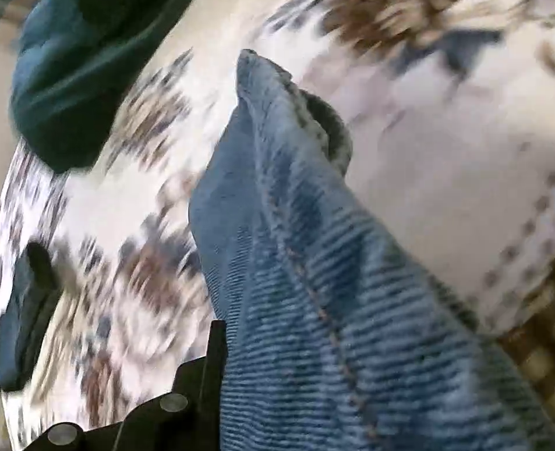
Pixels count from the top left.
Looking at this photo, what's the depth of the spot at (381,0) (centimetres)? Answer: 25.4 centimetres.
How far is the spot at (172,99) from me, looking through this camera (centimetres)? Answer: 41.7 centimetres.
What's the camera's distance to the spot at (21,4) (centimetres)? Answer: 96.0 centimetres.
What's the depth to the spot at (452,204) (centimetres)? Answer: 19.9 centimetres.
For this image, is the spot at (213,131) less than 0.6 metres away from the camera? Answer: Yep.
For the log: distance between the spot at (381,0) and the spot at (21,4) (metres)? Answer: 1.455 metres.
